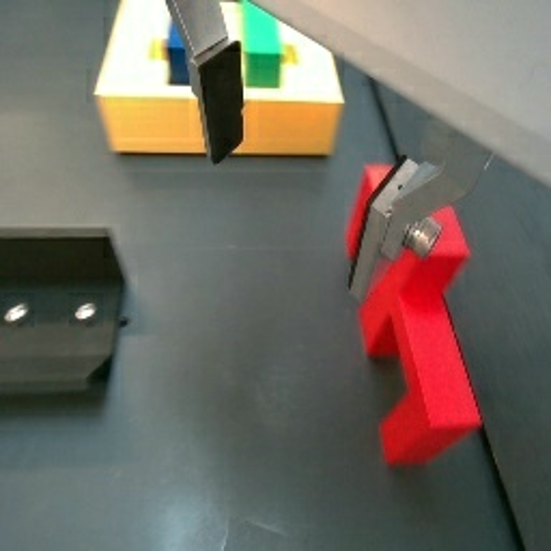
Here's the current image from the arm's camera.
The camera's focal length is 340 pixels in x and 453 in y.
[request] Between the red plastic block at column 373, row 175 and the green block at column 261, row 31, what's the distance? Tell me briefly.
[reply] Roughly 15.8 centimetres in a straight line.
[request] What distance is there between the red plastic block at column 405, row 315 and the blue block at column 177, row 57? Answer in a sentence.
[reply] I'd say 25.7 centimetres.
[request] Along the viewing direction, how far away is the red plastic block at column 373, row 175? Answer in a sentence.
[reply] The camera is 26.6 centimetres from the red plastic block at column 373, row 175.
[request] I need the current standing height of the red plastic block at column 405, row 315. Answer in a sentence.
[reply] It's 10.0 centimetres tall.
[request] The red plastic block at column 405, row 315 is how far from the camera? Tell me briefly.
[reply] Maybe 21.1 centimetres.
